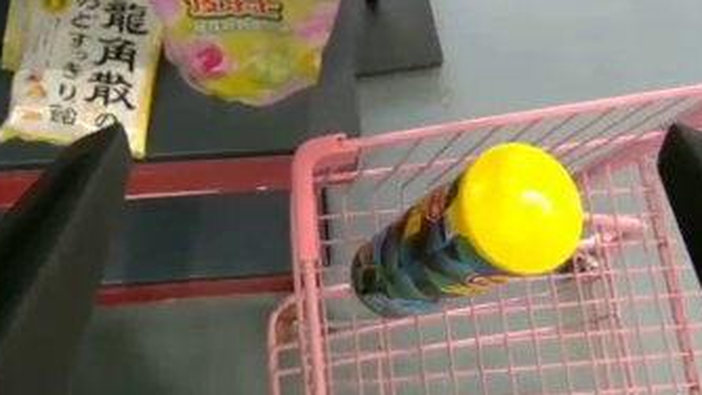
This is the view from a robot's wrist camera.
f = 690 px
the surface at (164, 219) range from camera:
1001 millimetres.
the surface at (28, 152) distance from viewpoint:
623 millimetres.
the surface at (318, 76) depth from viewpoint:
668 millimetres.
